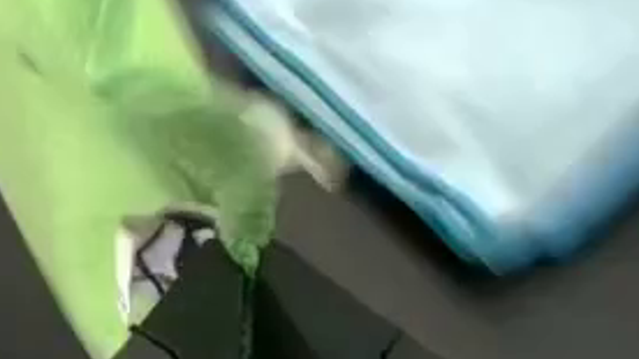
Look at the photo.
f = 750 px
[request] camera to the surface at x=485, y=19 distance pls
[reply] 14.6 in.
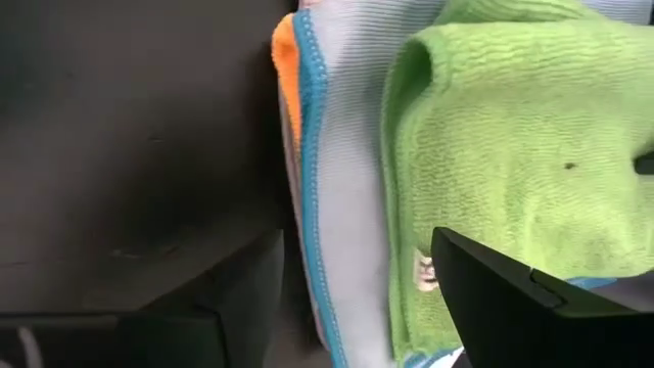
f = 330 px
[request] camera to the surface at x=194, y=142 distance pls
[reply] 5.3 in.
